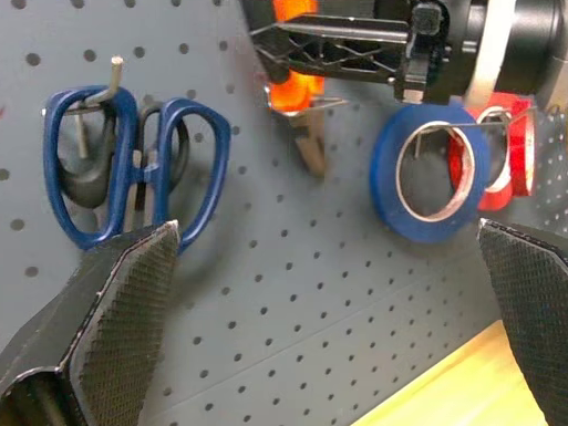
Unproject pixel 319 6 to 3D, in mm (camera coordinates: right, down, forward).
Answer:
(18, -108, 223)

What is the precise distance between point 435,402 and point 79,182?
33.7 cm

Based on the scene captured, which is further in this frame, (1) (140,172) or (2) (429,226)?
(2) (429,226)

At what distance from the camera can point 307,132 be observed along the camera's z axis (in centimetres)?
27.5

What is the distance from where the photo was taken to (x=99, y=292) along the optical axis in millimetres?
70

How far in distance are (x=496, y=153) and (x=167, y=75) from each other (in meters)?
0.309

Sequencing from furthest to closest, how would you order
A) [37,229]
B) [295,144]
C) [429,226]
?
[429,226], [295,144], [37,229]

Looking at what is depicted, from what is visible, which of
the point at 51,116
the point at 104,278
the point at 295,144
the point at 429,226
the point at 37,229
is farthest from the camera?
the point at 429,226

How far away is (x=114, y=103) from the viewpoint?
0.188 metres

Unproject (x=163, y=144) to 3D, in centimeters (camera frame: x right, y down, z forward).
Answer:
(-5.5, -3.1, 19.8)

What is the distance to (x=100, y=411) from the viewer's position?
0.217 ft

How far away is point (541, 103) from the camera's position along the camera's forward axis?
0.197 metres

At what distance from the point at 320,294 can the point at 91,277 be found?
0.274 metres

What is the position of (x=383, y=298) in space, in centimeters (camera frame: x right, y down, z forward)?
(8.6, 7.4, 37.9)

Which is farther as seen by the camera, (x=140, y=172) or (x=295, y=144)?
(x=295, y=144)

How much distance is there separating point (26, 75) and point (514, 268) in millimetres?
216

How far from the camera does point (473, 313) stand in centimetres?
46.1

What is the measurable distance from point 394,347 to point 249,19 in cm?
31.3

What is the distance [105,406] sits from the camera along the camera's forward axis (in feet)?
0.221

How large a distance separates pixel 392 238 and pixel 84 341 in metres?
0.326

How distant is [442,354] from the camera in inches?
17.42

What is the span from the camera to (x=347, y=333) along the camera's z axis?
36.5 centimetres

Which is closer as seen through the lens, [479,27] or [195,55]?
[479,27]
